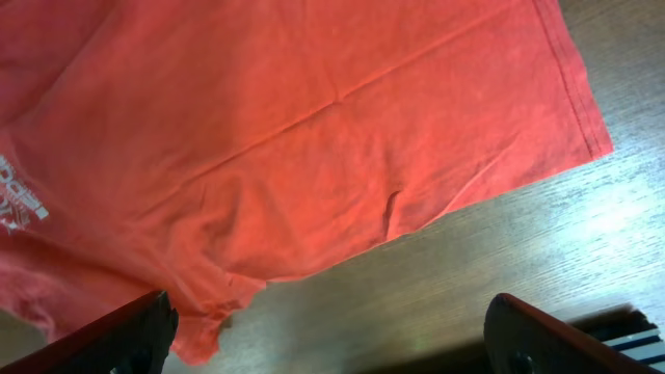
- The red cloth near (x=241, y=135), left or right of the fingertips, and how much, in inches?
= left by 3.2
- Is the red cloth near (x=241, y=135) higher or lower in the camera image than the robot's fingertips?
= higher
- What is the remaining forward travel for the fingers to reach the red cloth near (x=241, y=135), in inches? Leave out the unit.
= 8.8
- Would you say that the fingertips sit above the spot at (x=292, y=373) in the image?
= yes
